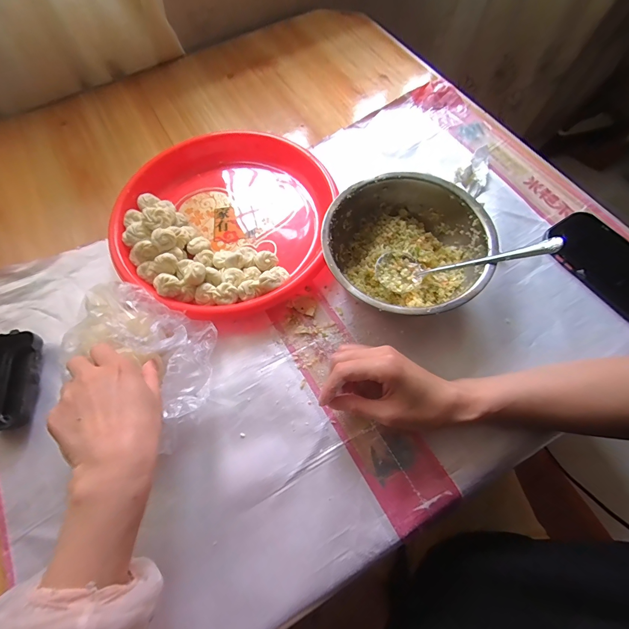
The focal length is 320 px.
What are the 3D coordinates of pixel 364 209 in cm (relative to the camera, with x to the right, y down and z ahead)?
(6.6, -13.7, 41.5)

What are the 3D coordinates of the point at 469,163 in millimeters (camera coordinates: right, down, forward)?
(227, -221, 465)

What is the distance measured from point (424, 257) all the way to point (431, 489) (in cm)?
25.5

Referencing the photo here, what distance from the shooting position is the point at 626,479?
0.983 m

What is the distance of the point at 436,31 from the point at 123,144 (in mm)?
901

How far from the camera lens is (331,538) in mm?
299

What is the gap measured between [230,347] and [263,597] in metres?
0.241

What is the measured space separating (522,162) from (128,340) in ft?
1.971

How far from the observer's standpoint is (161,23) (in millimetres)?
557

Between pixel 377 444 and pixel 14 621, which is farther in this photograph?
pixel 377 444

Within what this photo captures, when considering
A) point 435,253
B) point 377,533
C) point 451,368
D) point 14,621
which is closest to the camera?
point 14,621

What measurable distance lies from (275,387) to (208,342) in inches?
3.60

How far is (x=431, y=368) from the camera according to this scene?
371mm

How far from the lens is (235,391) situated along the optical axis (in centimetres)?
35.7

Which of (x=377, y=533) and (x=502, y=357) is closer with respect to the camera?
(x=377, y=533)

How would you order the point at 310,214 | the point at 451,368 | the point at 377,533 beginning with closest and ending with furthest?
the point at 377,533
the point at 451,368
the point at 310,214

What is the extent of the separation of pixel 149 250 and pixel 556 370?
469mm

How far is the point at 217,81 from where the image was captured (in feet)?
1.952

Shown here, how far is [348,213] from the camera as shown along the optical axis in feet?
1.311

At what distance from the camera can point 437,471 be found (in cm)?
32.0

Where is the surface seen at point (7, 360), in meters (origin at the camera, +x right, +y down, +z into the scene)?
(-0.352, 0.053, 0.363)

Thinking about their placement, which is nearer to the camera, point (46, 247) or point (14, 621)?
point (14, 621)

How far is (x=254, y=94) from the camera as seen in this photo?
57.7 cm
